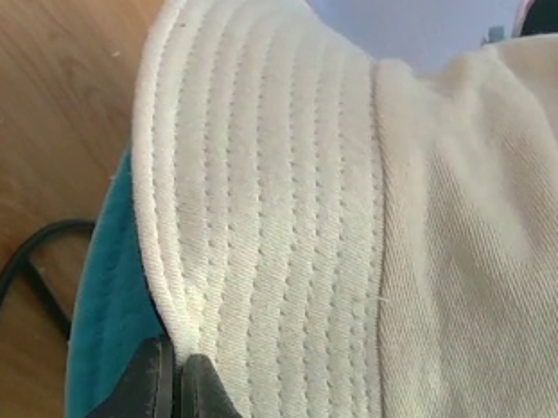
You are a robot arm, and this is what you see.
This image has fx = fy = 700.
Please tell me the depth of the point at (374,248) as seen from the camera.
16.2 centimetres
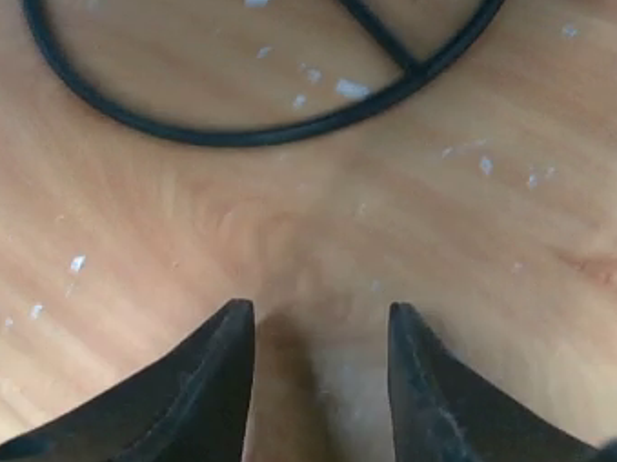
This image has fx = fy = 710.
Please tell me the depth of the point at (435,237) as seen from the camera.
15.8 centimetres
